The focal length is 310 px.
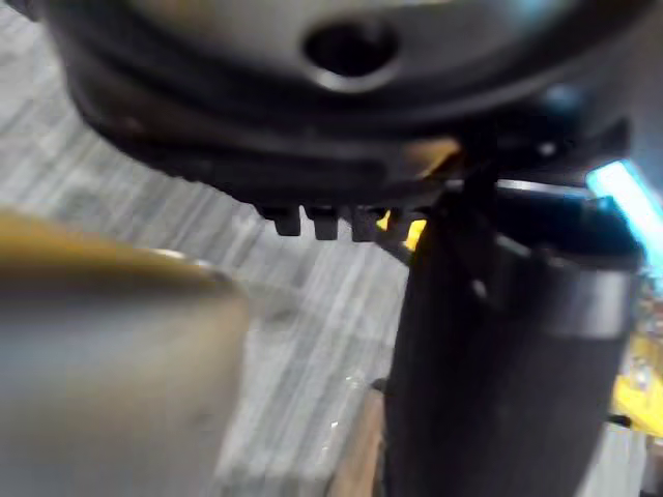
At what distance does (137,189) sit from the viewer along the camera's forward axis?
0.62 m

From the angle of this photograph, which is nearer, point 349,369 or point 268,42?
point 268,42

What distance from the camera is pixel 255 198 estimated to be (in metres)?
0.07

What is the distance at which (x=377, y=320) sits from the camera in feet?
2.51

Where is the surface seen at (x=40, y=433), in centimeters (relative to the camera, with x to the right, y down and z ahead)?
(-12.9, 7.1, 12.7)

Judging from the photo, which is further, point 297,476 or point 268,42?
point 297,476

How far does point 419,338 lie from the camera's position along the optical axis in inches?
2.13

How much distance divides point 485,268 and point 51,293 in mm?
185

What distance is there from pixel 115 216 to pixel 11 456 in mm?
600

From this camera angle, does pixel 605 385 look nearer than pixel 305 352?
Yes

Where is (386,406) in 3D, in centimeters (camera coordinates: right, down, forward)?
(0.9, 3.1, 6.7)

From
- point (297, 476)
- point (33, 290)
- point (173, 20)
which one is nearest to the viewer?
point (173, 20)

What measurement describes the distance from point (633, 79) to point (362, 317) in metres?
0.72

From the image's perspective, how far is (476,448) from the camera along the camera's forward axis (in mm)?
46

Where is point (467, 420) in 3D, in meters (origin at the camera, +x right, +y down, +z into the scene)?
(0.018, 0.023, 0.046)

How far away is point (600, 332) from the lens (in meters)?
0.04

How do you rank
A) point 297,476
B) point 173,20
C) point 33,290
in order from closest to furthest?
1. point 173,20
2. point 33,290
3. point 297,476

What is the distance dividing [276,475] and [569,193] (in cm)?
77.8

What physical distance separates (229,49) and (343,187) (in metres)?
0.03

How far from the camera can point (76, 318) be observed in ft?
0.48

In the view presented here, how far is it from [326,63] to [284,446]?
2.482 ft

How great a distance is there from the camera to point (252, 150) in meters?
0.05

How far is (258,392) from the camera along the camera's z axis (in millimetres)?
642
